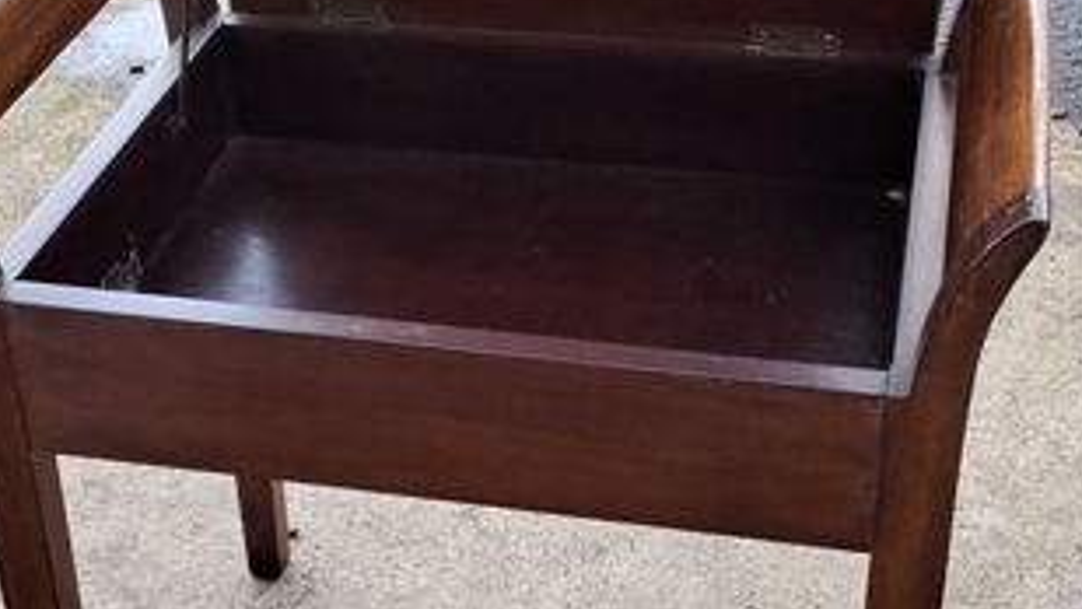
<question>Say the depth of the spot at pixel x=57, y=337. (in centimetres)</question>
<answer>152</answer>
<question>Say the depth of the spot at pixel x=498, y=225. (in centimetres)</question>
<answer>173</answer>
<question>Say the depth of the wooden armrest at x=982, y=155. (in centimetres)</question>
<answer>142</answer>
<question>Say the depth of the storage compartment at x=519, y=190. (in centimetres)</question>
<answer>175</answer>
